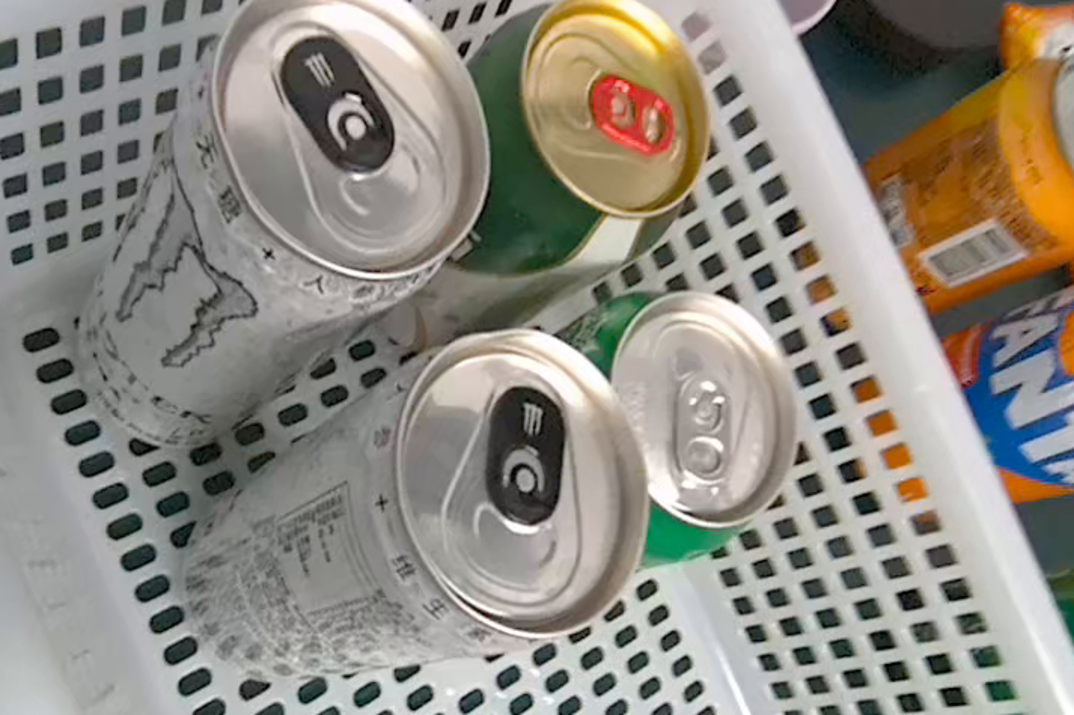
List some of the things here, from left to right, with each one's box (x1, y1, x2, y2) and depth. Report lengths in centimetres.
- white energy drink can: [185, 331, 649, 680]; 17.8 cm
- green soda can: [557, 292, 798, 566]; 23.5 cm

